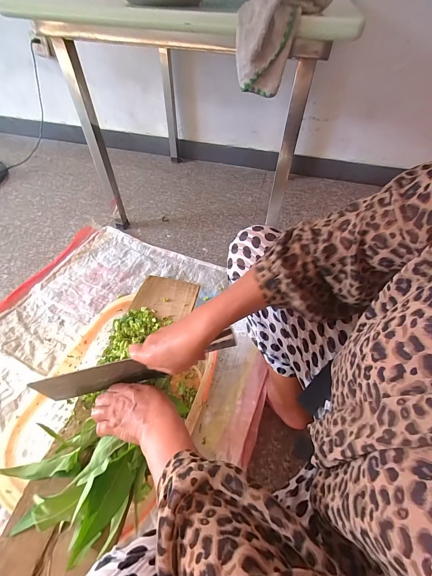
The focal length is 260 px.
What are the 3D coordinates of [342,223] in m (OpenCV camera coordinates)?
(0.156, -0.080, 0.319)

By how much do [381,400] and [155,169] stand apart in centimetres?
153.1

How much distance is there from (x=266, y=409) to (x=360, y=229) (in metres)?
0.555

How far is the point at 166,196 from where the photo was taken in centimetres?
129.4

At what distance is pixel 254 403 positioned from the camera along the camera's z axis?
25.56 inches

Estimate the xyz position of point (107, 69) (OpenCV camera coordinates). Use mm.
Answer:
(-489, -985, 1126)

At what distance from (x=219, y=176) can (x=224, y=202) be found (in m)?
0.256

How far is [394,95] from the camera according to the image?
1201 mm

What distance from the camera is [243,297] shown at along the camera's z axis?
14.25 inches

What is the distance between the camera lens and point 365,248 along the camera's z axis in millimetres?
298

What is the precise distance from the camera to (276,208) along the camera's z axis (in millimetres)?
1059

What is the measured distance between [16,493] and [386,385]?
0.523 m

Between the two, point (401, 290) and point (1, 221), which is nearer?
point (401, 290)

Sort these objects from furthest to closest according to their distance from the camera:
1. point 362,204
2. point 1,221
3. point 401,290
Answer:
1. point 1,221
2. point 362,204
3. point 401,290

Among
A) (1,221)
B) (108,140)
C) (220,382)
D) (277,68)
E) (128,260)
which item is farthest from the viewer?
(108,140)

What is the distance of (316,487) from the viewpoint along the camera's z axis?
281mm

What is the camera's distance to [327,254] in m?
0.337

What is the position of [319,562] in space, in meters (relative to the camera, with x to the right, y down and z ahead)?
(0.079, 0.209, 0.214)

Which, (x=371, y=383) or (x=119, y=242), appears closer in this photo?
(x=371, y=383)

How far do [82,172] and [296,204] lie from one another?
3.870ft

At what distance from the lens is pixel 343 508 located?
8.74 inches

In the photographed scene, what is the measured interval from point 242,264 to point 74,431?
0.392m

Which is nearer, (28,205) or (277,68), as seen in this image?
(277,68)
